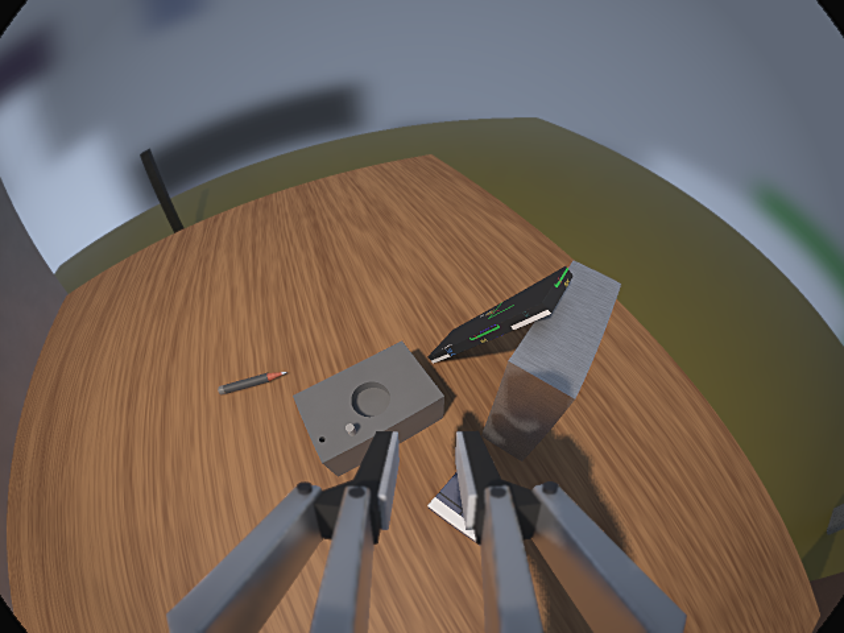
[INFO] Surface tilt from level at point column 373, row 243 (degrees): 0 degrees
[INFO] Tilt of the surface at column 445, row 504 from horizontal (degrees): 0 degrees
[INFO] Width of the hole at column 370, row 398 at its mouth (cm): 3.5 centimetres
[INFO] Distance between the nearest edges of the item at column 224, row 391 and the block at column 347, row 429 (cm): 6.3 centimetres
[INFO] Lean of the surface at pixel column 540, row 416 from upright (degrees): 0 degrees
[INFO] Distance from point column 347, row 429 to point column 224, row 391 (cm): 18.9 centimetres
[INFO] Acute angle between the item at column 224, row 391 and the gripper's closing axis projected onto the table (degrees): 20 degrees
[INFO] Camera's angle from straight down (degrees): 42 degrees
